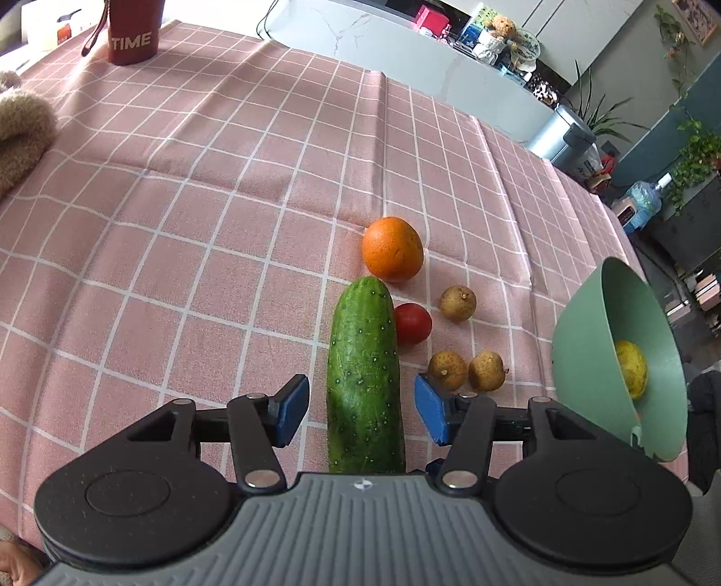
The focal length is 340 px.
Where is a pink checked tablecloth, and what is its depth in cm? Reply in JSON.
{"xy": [180, 203], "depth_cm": 19.9}
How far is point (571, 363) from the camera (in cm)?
21.6
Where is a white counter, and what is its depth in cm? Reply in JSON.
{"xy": [405, 45], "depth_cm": 121.6}
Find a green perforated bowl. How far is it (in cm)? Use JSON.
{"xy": [586, 325], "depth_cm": 20.7}
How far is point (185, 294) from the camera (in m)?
0.175
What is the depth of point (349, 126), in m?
0.316
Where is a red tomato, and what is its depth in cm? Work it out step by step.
Pixel: (412, 322)
Edges: (411, 303), (416, 344)
Apparent span = √((416 - 411)² + (344 - 303)²) = 41 px
Physical span ≈ 2.5 cm
Distance = focal length × physical span / apparent span = 340 × 2.5 / 41 = 20.7 cm
